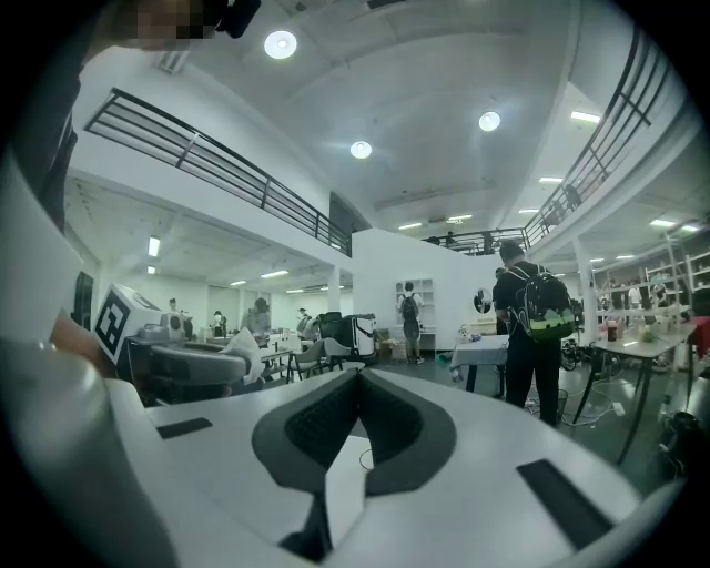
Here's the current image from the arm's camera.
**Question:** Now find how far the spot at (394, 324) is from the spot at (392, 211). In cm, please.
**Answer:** My estimate is 636.1 cm.

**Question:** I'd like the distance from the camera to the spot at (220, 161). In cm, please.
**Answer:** Around 237.7 cm.

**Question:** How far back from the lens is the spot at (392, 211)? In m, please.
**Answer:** It's roughly 8.495 m from the lens.

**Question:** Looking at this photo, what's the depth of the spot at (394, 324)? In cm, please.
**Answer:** 479.3 cm, roughly.

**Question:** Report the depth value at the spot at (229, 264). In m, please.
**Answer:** Close to 4.789 m.

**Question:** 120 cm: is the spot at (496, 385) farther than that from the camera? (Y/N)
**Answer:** Y

